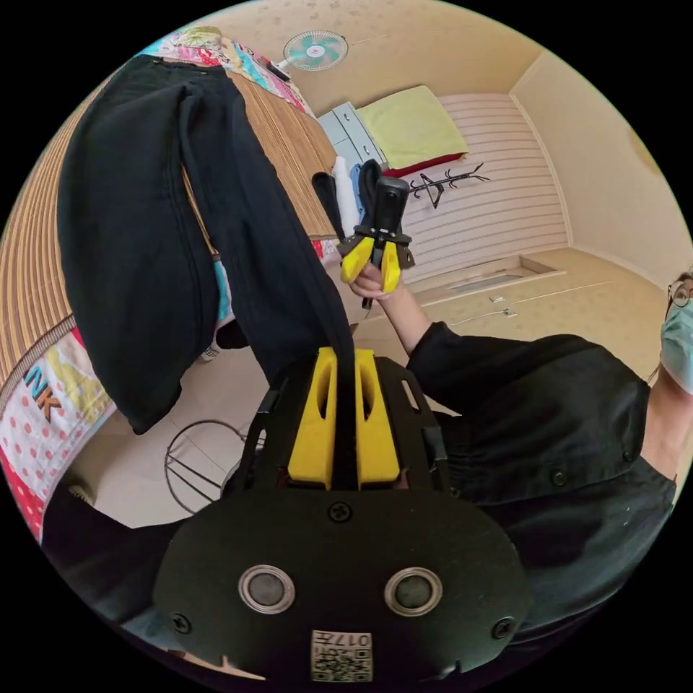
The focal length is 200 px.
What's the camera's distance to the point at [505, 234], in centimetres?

about 196.9 centimetres

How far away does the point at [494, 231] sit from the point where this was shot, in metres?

about 2.015 metres

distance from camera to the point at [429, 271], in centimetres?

about 268.3 centimetres

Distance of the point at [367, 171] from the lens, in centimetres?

about 67.3 centimetres

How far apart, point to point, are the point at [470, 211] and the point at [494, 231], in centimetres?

about 41.5 centimetres

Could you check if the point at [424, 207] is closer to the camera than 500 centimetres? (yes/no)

yes

